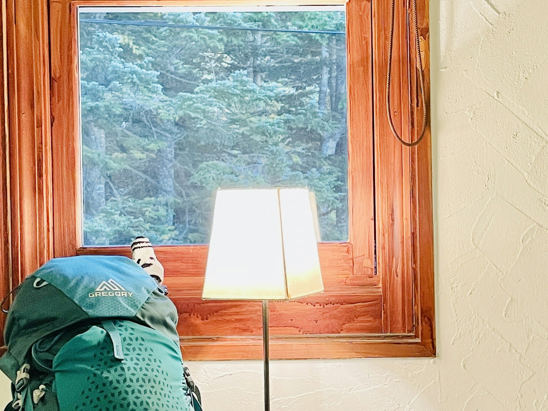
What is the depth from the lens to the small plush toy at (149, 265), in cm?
165.1
